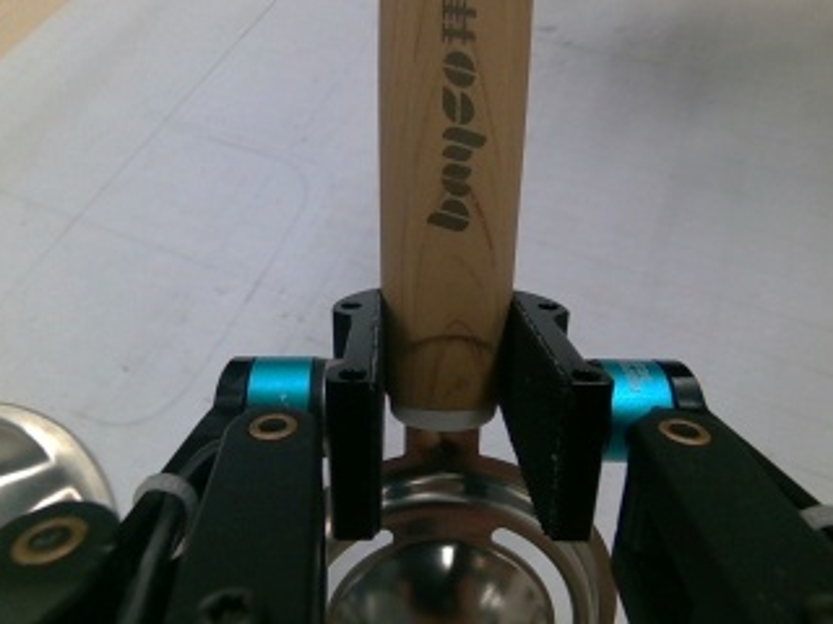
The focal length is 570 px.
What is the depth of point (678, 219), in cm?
24.5
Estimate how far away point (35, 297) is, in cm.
24.4
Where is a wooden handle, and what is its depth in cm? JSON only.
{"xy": [454, 42], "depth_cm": 7.6}
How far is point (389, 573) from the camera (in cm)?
8.6
